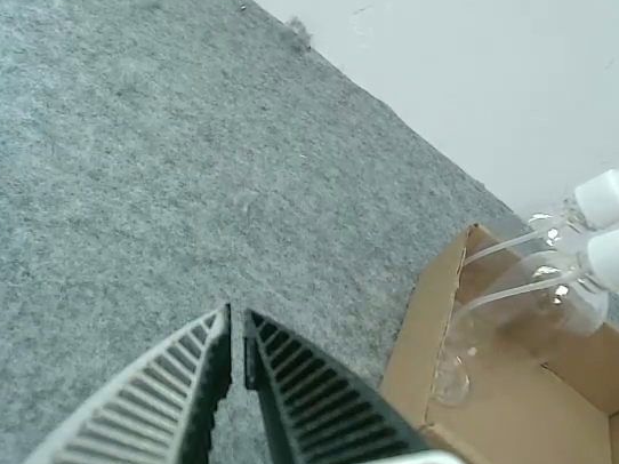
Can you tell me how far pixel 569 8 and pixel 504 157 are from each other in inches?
5.53

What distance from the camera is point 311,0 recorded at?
496 millimetres

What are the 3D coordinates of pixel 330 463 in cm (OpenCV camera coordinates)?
(0.3, 3.8, 8.4)

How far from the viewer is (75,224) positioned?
0.256 meters

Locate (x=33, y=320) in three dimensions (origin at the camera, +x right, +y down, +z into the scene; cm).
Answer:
(-12.0, 3.8, 22.0)

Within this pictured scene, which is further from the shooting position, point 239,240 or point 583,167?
point 583,167

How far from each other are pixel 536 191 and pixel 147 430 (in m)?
0.507

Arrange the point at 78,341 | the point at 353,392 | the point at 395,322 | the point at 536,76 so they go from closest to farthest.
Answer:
1. the point at 353,392
2. the point at 78,341
3. the point at 395,322
4. the point at 536,76

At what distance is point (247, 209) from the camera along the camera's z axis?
12.76 inches

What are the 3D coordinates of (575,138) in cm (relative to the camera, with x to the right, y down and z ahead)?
(24.0, -8.4, 48.1)

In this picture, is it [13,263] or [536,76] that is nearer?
[13,263]

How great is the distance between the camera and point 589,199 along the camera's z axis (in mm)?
251

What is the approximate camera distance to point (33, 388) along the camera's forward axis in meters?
0.204

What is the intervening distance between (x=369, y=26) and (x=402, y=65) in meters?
0.048

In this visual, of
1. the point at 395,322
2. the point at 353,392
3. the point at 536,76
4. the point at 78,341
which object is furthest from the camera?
the point at 536,76

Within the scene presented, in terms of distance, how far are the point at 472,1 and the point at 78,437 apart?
1.535 feet

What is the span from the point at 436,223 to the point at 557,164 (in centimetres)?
16.2

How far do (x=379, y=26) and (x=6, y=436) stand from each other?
0.443m

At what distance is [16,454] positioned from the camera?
0.611ft

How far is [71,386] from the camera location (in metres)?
0.211

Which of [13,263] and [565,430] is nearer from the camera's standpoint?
[13,263]

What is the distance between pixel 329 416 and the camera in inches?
3.75

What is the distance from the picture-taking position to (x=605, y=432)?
36.7 centimetres
